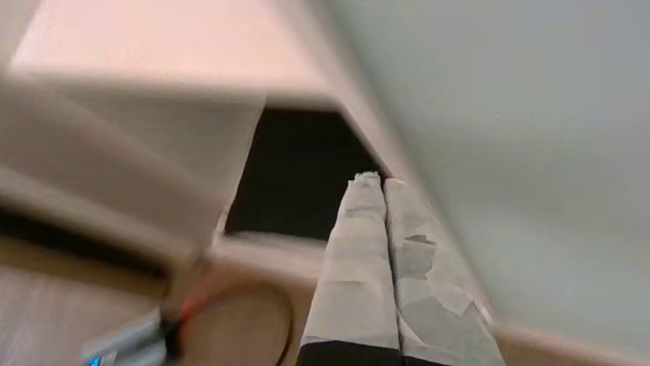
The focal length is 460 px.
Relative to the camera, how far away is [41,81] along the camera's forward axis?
23.42 inches

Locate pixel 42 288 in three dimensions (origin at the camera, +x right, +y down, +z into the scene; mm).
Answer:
(-721, 270, 1176)

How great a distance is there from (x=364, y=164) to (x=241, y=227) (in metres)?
0.249

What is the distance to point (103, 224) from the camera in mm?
778

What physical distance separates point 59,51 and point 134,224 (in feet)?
1.111

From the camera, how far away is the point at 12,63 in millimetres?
557

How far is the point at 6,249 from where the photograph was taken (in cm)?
72.5

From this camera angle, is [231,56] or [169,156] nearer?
[231,56]

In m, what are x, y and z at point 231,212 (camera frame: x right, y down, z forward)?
(-0.167, 0.054, 0.836)

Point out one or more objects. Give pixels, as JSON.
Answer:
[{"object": "door", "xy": [558, 134]}]

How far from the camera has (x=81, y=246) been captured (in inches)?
33.24

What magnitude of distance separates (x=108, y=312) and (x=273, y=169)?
1.876ft

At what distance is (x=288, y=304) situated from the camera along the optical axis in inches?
34.91

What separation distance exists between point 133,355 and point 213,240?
0.944 ft

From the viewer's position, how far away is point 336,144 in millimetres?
788

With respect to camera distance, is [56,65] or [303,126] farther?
[303,126]

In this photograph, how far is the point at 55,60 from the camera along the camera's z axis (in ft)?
1.693

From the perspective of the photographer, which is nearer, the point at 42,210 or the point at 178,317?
the point at 42,210
